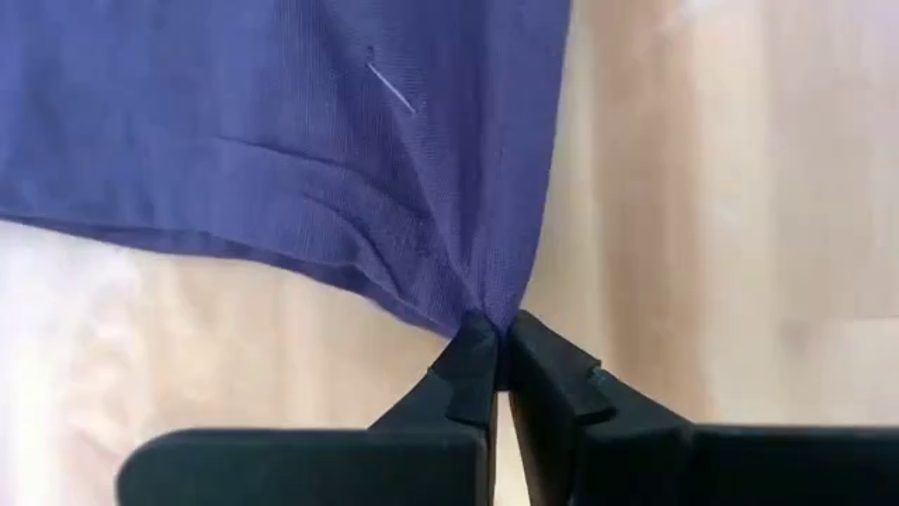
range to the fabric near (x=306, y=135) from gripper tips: 8.1 centimeters
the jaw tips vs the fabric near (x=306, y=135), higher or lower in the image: lower
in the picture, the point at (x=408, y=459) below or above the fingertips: below
